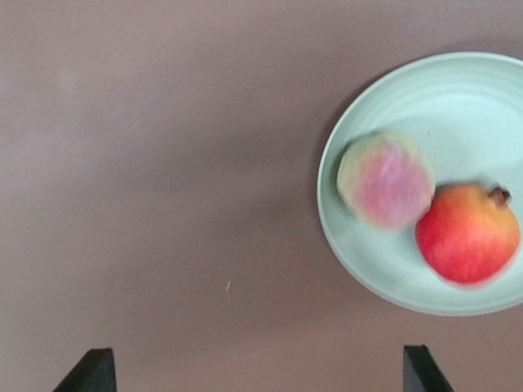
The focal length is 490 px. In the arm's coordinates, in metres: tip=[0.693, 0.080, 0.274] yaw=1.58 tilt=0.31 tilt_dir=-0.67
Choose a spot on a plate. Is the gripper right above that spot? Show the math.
Plate: pixel (492, 119)
Where the gripper would land: (337, 137)
Error right in the picture ≈ 0.125 m
Error up in the picture ≈ 0.018 m
Picture right, in the arm's axes = (cos(yaw), sin(yaw)) = (cos(1.58), sin(1.58)) = (-0.009, 1.000)
Picture up, in the arm's axes = (-sin(yaw), cos(yaw)) = (-1.000, -0.009)
Move = error right × picture right + error up × picture up = 0.125 × (-0.009, 1.000) + 0.018 × (-1.000, -0.009) = (-0.019, 0.125) m
New position = tip + move = (0.693, 0.080) + (-0.019, 0.125) = (0.674, 0.205) m
Length of the move = √((-0.019)² + 0.125²) = 0.126 m
Lined up (within 0.02 m)? 0.126 ≥ 0.02, so no
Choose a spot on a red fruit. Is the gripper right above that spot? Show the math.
Red fruit: pixel (469, 235)
Where the gripper would land: (337, 137)
Error right in the picture ≈ 0.106 m
Error up in the picture ≈ -0.059 m
Picture right, in the arm's axes = (cos(yaw), sin(yaw)) = (cos(1.58), sin(1.58)) = (-0.009, 1.000)
Picture up, in the arm's axes = (-sin(yaw), cos(yaw)) = (-1.000, -0.009)
Move = error right × picture right + error up × picture up = 0.106 × (-0.009, 1.000) + (-0.059) × (-1.000, -0.009) = (0.058, 0.107) m
New position = tip + move = (0.693, 0.080) + (0.058, 0.107) = (0.751, 0.187) m
Length of the move = √(0.058² + 0.107²) = 0.122 m
Lined up (within 0.02 m)? 0.122 ≥ 0.02, so no
